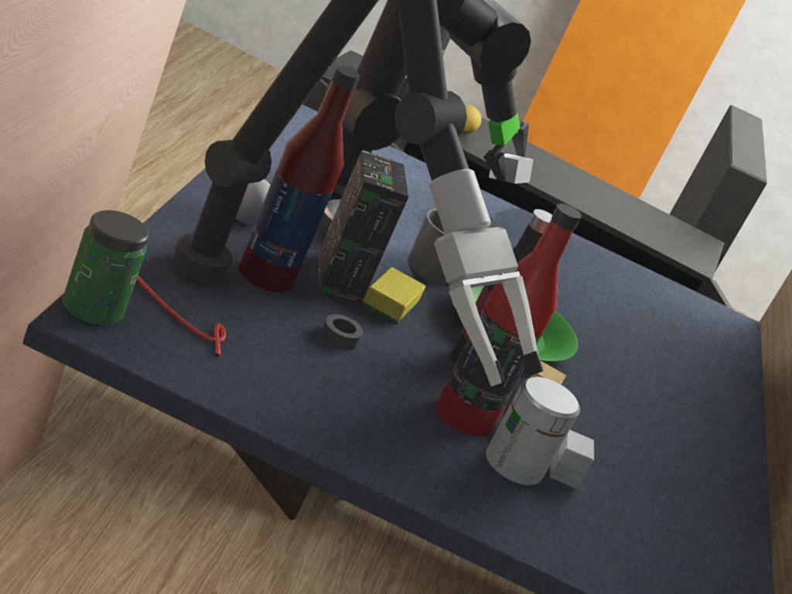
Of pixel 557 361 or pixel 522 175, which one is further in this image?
pixel 522 175

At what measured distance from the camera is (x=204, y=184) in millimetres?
1892

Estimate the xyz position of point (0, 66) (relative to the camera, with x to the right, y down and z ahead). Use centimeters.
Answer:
(-48.9, -28.4, 164.3)

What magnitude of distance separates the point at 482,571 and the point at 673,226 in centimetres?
86.0

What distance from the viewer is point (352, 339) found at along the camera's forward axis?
1653 millimetres

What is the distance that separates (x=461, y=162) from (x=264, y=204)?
342 mm

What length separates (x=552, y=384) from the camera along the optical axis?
1556mm

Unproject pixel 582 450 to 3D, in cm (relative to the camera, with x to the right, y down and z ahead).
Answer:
(22.1, 18.2, 158.1)

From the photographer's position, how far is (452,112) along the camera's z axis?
1.438 meters

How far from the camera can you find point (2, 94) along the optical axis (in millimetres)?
1691

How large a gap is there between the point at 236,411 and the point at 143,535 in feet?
4.062

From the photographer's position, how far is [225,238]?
5.407ft

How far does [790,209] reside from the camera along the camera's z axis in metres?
4.587

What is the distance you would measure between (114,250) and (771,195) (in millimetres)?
3541

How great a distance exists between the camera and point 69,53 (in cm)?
185.1

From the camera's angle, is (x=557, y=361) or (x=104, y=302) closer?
(x=104, y=302)

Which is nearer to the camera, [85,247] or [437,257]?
[85,247]

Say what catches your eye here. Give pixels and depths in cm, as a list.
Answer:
- box [362,227]: 171.7 cm
